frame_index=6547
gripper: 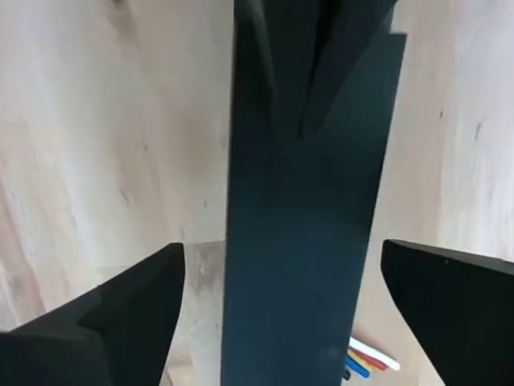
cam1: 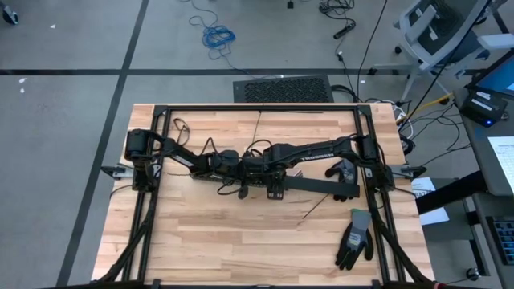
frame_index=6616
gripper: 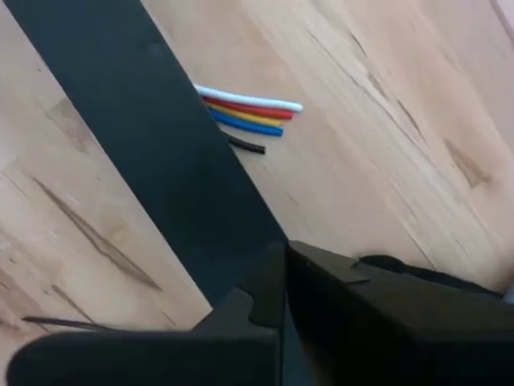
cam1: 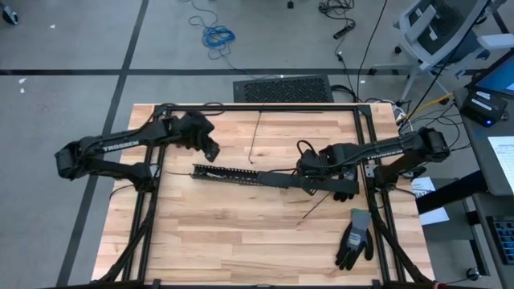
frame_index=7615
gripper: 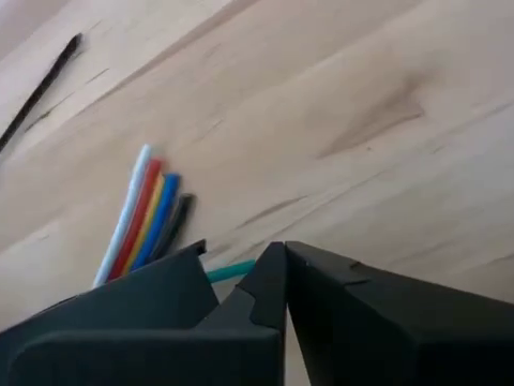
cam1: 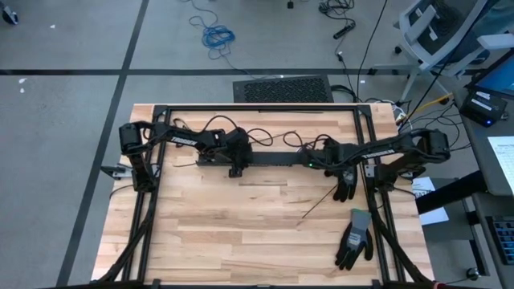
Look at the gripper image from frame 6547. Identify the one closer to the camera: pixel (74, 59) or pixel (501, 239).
Pixel (74, 59).
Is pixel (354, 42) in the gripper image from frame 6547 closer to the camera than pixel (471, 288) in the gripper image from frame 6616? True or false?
True.
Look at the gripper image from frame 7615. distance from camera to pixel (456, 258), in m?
0.114 m.
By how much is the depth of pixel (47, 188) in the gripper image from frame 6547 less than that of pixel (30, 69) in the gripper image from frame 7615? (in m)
0.027 m.
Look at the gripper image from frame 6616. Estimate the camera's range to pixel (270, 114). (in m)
0.210 m.
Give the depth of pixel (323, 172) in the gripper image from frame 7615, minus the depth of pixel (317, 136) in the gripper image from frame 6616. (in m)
-0.086 m.
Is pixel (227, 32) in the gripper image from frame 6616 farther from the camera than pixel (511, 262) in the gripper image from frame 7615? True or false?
True.
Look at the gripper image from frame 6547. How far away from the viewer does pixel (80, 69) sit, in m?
0.145 m.
